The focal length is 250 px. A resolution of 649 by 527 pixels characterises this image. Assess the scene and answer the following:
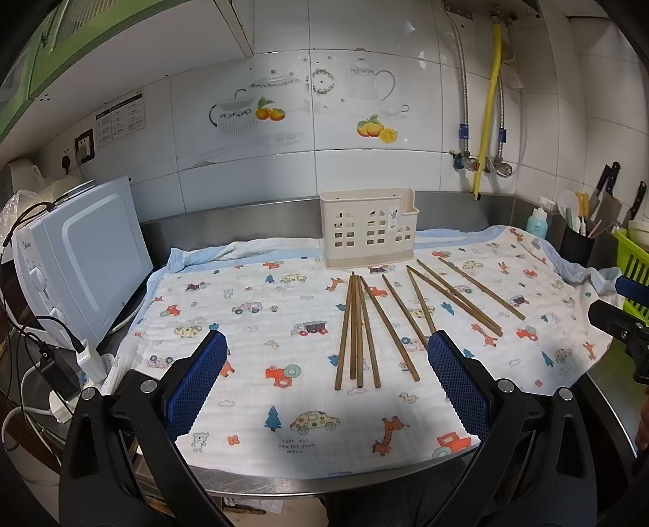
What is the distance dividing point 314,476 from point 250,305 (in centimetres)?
29.3

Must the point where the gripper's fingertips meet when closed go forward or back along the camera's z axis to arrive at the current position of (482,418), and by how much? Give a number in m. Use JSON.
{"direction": "back", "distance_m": 0.075}

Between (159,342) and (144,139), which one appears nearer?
(159,342)

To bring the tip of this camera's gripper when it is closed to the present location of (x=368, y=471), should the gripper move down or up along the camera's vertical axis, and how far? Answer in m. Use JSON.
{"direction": "down", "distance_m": 0.162}

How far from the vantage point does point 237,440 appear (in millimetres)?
200

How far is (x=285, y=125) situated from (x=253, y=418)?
0.542 m

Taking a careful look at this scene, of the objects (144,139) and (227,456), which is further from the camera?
(144,139)

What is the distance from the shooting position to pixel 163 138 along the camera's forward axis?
0.443 metres

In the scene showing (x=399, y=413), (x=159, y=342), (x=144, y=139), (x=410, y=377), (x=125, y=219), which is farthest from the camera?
(x=144, y=139)

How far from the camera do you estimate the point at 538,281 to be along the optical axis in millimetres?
407

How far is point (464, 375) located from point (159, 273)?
612 mm

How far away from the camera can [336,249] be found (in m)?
0.482

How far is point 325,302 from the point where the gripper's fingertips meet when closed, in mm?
282

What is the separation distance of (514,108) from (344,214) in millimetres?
673

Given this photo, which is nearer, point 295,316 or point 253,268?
point 295,316

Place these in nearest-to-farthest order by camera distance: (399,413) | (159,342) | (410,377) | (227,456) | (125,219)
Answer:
(227,456) → (399,413) → (410,377) → (159,342) → (125,219)

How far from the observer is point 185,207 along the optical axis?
1.761ft

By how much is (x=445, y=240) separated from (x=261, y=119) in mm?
538

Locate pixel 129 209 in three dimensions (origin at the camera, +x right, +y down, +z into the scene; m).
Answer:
(-0.434, -0.116, 0.412)

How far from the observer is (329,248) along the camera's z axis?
48.4 centimetres

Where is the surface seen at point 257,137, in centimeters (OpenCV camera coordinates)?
(-15.5, -27.7, 49.1)

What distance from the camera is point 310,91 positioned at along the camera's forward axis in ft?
1.499

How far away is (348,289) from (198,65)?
59.0 cm

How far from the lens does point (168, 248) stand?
0.546 meters

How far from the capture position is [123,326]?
0.348 meters

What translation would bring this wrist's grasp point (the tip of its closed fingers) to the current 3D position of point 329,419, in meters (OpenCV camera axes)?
(0.003, 0.133, 0.098)

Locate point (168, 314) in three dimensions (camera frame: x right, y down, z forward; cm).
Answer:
(-28.6, 9.5, 37.9)
